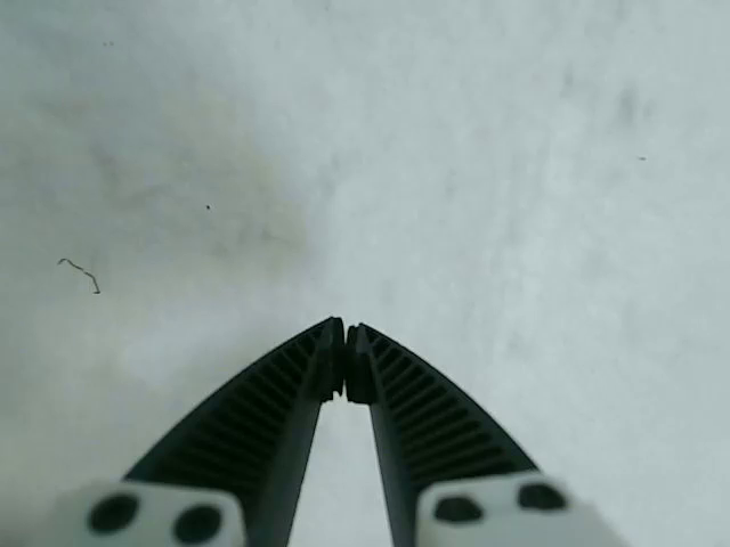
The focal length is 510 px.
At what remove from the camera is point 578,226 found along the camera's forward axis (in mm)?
156

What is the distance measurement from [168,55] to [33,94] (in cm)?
3.8

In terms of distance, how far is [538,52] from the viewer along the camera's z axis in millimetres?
145

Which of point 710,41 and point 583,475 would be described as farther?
point 583,475

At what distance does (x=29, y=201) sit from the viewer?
0.145m

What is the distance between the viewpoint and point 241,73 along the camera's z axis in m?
0.141

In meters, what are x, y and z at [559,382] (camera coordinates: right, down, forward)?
(0.059, 0.035, 0.167)

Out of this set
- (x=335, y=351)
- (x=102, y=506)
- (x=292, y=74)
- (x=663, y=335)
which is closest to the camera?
(x=102, y=506)

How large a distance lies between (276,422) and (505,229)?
0.303 ft

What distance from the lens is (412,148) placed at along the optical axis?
14.9 cm

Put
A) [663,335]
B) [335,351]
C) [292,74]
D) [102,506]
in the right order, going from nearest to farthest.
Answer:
[102,506] → [335,351] → [292,74] → [663,335]

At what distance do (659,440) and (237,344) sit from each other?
143 mm

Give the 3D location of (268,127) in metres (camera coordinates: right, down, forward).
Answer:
(-0.030, -0.041, 0.145)

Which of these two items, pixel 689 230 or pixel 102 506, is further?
pixel 689 230

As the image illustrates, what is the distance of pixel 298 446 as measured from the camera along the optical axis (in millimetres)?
103

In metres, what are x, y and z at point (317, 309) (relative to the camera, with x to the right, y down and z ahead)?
(-0.018, 0.011, 0.157)

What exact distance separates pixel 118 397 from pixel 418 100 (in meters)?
0.127

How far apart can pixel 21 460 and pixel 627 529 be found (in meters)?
0.204

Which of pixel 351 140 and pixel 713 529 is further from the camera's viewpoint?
pixel 713 529

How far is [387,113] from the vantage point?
0.480ft

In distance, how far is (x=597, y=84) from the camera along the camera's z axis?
0.487 ft

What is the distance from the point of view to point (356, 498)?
0.564ft

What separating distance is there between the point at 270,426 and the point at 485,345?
0.285 ft
